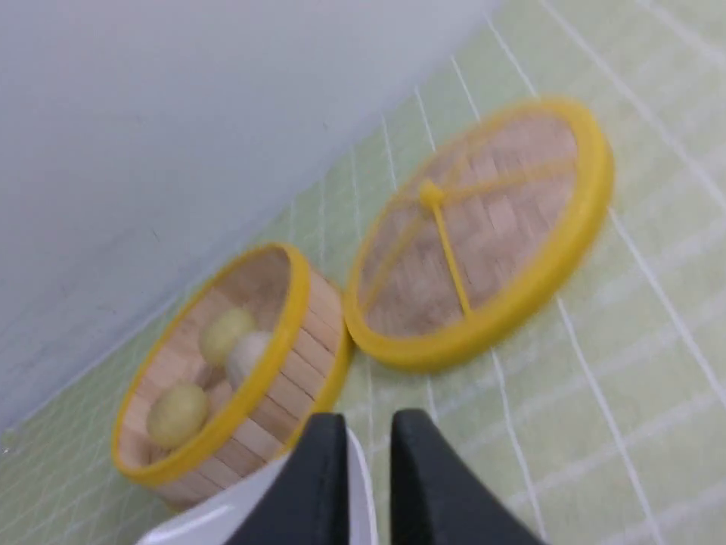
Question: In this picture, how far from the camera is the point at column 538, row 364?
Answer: Roughly 363 millimeters

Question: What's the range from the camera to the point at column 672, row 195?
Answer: Roughly 371 millimeters

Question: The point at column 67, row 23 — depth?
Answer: Roughly 631 millimeters

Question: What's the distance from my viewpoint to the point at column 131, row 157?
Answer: Roughly 709 millimeters

